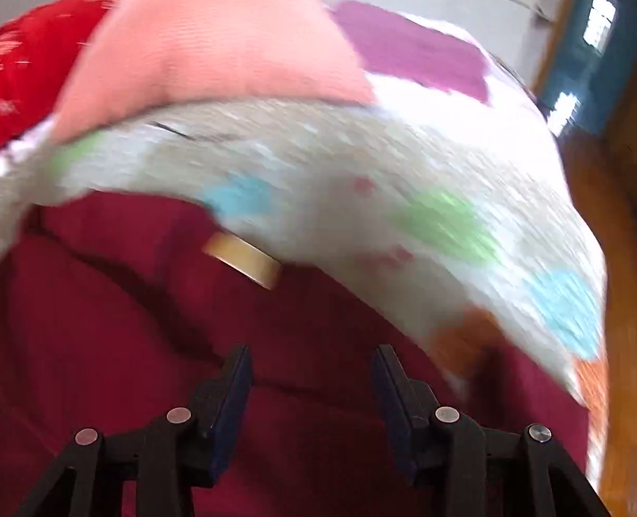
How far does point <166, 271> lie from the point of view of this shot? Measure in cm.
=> 20 centimetres
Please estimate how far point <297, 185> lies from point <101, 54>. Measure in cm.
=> 30 centimetres
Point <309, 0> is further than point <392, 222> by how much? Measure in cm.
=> 8 centimetres
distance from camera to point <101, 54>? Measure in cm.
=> 26 centimetres
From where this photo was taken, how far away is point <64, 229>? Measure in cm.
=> 20 centimetres
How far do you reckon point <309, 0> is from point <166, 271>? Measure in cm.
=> 38 centimetres
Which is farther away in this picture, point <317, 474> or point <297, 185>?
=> Point <297, 185>
